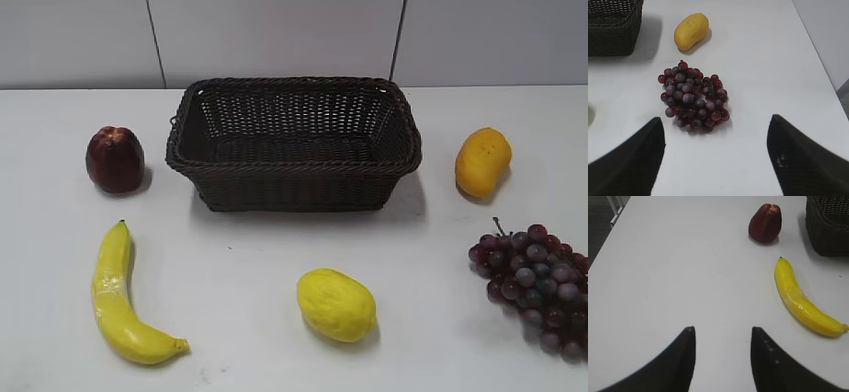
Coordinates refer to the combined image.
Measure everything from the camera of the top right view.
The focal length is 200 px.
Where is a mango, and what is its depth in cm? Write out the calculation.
Pixel: (691, 31)
Opposite edges: (675, 42), (707, 18)
Size in pixels = √((707 - 675)² + (42 - 18)²) = 40 px
Actual size ≈ 9.9 cm
Depth = focal length × actual size / size in pixels = 200 × 9.9 / 40 = 49.5 cm
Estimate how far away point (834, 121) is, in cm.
38.6
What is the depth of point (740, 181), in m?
0.317
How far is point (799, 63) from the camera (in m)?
0.470
